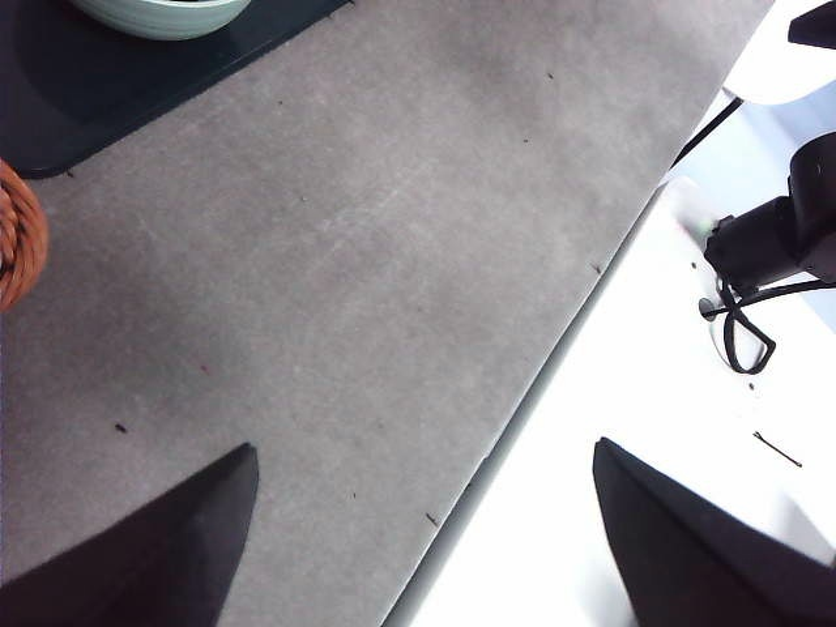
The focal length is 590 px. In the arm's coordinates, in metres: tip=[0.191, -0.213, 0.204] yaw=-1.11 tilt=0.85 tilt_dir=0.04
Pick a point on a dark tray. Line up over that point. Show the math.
Dark tray: at (82, 84)
Going straight down, the gripper lands at: (267, 517)
Gap right in the picture ≈ -0.113 m
Gap up in the picture ≈ 0.197 m
Picture right, in the arm's axes = (cos(yaw), sin(yaw)) = (cos(-1.11), sin(-1.11)) = (0.445, -0.896)
Picture up, in the arm's axes = (-sin(yaw), cos(yaw)) = (0.896, 0.445)
Move = gap right · picture right + gap up · picture up = -0.113 · (0.445, -0.896) + 0.197 · (0.896, 0.445) = (0.126, 0.189) m
Target = tip + move = (0.191, -0.213) + (0.126, 0.189) = (0.317, -0.024) m
Length of the move = √(0.126² + 0.189²) = 0.227 m
Lined up before the move (within 0.02 m)? 0.227 ≥ 0.02, so no
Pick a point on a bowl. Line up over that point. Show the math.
Bowl: at (170, 20)
Going straight down, the gripper lands at: (267, 517)
Gap right in the picture ≈ -0.078 m
Gap up in the picture ≈ 0.217 m
Picture right, in the arm's axes = (cos(yaw), sin(yaw)) = (cos(-1.11), sin(-1.11)) = (0.445, -0.896)
Picture up, in the arm's axes = (-sin(yaw), cos(yaw)) = (0.896, 0.445)
Move = gap right · picture right + gap up · picture up = -0.078 · (0.445, -0.896) + 0.217 · (0.896, 0.445) = (0.160, 0.166) m
Target = tip + move = (0.191, -0.213) + (0.160, 0.166) = (0.351, -0.047) m
Length of the move = √(0.160² + 0.166²) = 0.231 m
Lined up before the move (within 0.02 m)? 0.231 ≥ 0.02, so no
